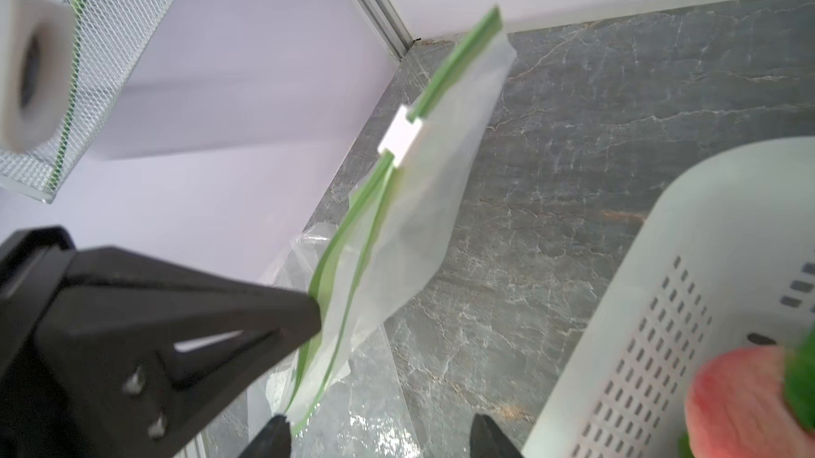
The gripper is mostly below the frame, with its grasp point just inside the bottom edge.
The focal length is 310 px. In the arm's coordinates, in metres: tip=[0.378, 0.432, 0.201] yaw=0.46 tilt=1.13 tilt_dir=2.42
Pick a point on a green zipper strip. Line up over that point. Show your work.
Green zipper strip: pixel (380, 188)
Spot straight below the gripper: (541, 447)
Gap right in the image: about 0.018 m (measured parallel to the ground, though from here the point appears left of the landing spot)
Gap up in the image: about 0.069 m
Image right, in the arm's axes = (cos(yaw), sin(yaw)) = (cos(0.46), sin(0.46)) = (0.896, 0.444)
Image up, in the arm's axes = (-sin(yaw), cos(yaw)) = (-0.444, 0.896)
Move = gap right * image right + gap up * image up = 0.018 * (0.896, 0.444) + 0.069 * (-0.444, 0.896) = (-0.015, 0.070) m
Goal = tip + move = (0.378, 0.432) + (-0.015, 0.070) = (0.363, 0.502) m
Length of the move = sqrt((-0.015)^2 + 0.070^2) = 0.072 m
Lined up already (within 0.02 m)? 0.072 >= 0.02, so no
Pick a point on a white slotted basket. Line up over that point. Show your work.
White slotted basket: pixel (715, 274)
Spot straight below the gripper: (541, 447)
Gap right in the image: about 0.113 m
Gap up in the image: about 0.068 m
Image right, in the arm's axes = (cos(yaw), sin(yaw)) = (cos(0.46), sin(0.46)) = (0.896, 0.444)
Image up, in the arm's axes = (-sin(yaw), cos(yaw)) = (-0.444, 0.896)
Move = gap right * image right + gap up * image up = 0.113 * (0.896, 0.444) + 0.068 * (-0.444, 0.896) = (0.071, 0.111) m
Goal = tip + move = (0.378, 0.432) + (0.071, 0.111) = (0.449, 0.543) m
Length of the move = sqrt(0.071^2 + 0.111^2) = 0.132 m
Lined up already (within 0.02 m)? 0.132 >= 0.02, so no
